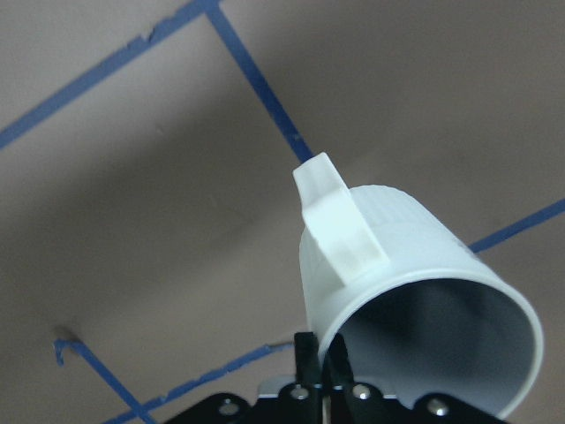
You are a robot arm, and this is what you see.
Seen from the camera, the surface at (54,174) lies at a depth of 28.3 cm.
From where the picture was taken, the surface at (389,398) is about 11.5 cm away.
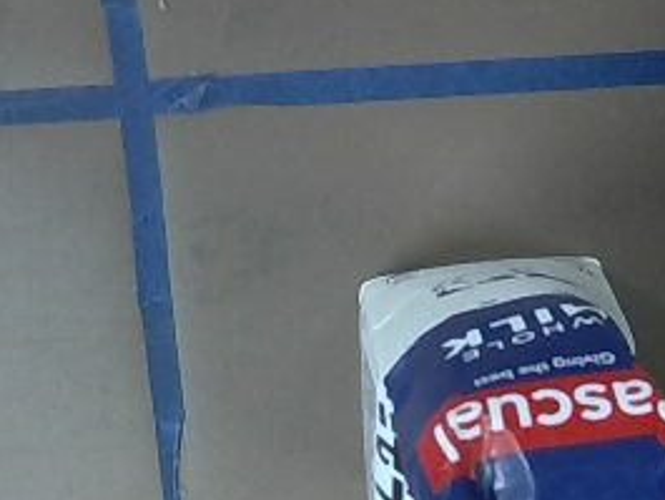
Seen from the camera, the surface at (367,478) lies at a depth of 37.8 cm.
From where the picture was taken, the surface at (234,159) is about 35.7 cm away.
